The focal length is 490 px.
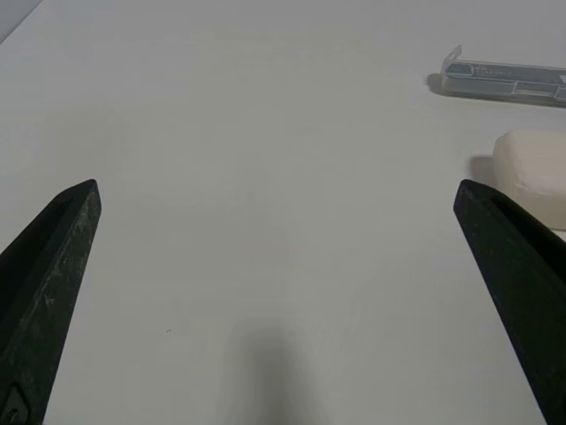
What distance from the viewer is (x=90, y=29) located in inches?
20.47

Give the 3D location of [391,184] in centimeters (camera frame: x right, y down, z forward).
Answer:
(7.2, -1.9, 33.4)

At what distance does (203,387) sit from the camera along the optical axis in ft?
0.742

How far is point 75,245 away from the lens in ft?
0.361

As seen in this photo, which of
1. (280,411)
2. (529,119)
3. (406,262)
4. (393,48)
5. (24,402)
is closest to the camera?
(24,402)

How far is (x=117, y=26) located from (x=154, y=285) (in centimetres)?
37.6

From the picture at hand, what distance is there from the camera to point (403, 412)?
0.225 m

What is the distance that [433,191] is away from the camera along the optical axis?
331 mm

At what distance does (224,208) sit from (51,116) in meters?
0.187

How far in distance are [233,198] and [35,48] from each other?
320 millimetres

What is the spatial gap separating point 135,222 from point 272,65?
22.8 centimetres

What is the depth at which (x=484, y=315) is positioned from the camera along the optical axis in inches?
10.30

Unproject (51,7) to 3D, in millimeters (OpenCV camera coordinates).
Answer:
(-287, -254, 570)

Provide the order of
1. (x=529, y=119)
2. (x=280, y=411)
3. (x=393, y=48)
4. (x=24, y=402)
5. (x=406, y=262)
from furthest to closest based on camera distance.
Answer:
1. (x=393, y=48)
2. (x=529, y=119)
3. (x=406, y=262)
4. (x=280, y=411)
5. (x=24, y=402)

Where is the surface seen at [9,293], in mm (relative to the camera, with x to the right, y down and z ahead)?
(-52, 15, 87)

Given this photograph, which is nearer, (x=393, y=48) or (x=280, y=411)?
(x=280, y=411)

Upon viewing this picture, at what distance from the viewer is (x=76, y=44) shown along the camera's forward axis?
0.489 meters

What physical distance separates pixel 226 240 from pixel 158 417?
0.357 feet

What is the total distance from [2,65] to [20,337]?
47.0 cm

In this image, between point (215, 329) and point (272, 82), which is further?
point (272, 82)

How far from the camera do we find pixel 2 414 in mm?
74

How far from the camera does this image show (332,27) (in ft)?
1.705

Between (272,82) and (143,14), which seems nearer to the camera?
(272,82)
